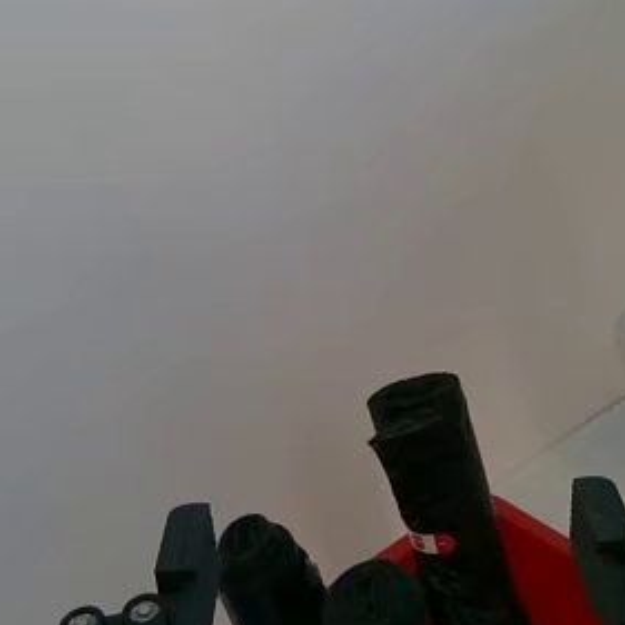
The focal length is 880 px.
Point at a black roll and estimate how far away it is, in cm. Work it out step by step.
Pixel: (425, 443)
Edges: (417, 551), (494, 528)
Span in the image = √((494 - 417)² + (551 - 528)²) = 80 px
Physical span ≈ 3.8 cm
Distance from the camera = focal length × physical span / span in the image = 880 × 3.8 / 80 = 41.8 cm
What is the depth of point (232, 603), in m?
0.34
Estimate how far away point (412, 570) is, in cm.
45.1
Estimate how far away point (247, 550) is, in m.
0.34
